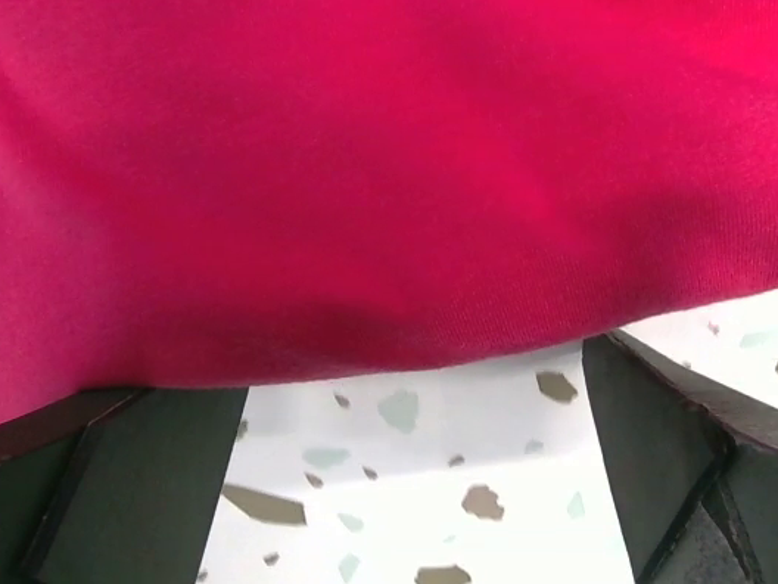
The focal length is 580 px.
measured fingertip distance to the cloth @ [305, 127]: 2 inches.
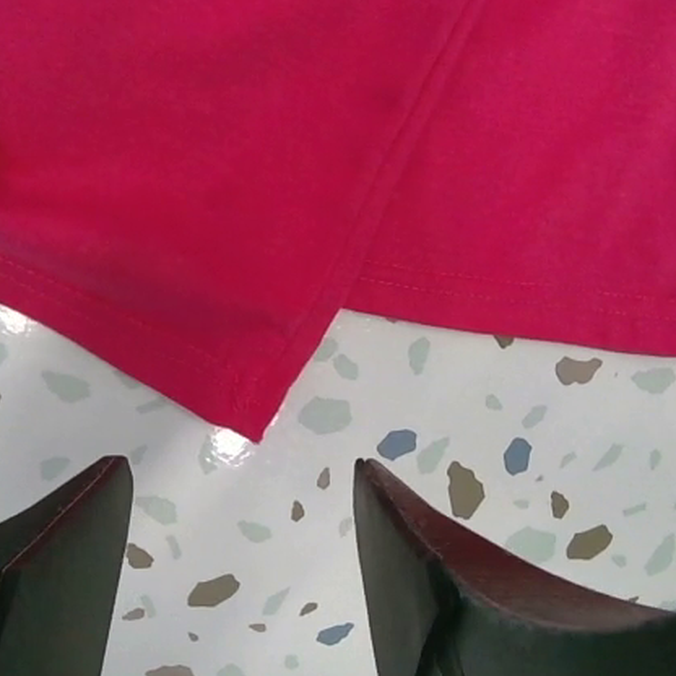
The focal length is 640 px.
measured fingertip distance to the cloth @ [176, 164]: 4 inches.
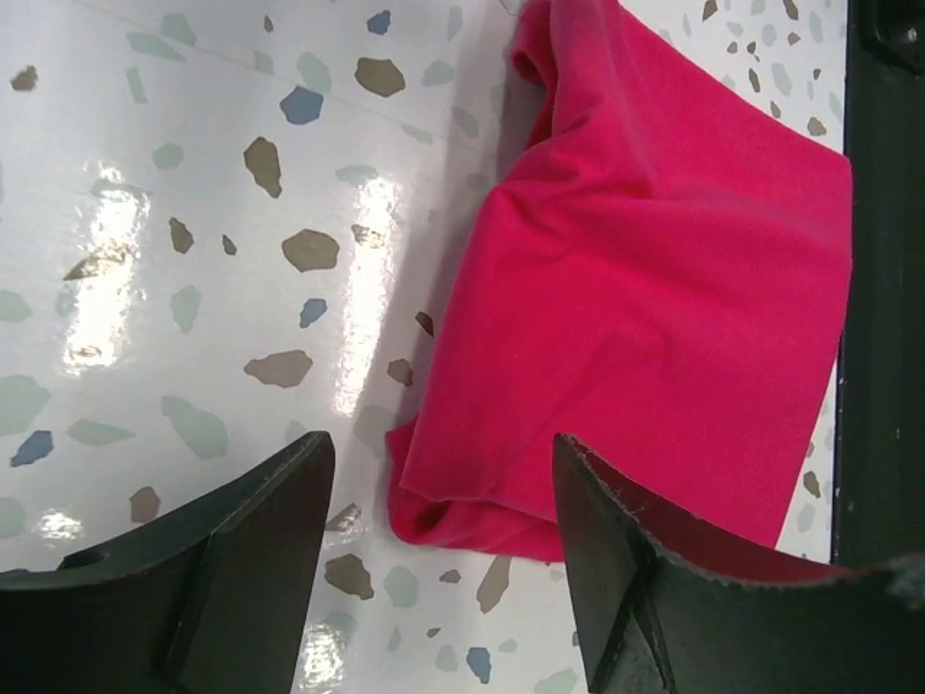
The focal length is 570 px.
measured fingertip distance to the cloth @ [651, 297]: 5 inches.
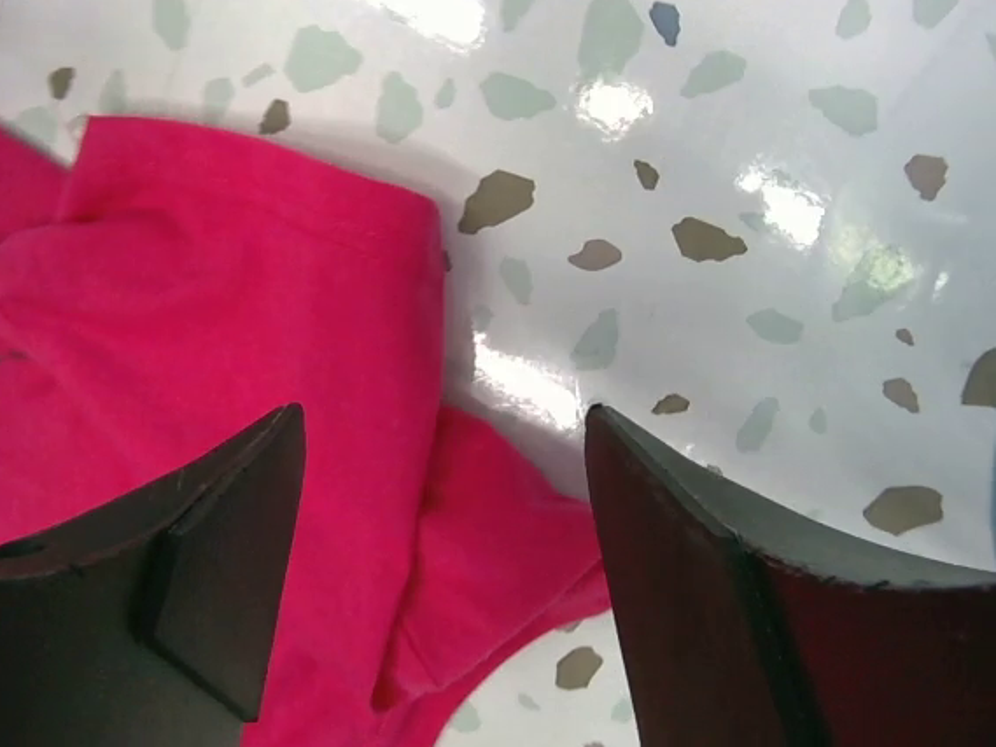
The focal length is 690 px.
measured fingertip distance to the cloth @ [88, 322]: 6 inches.
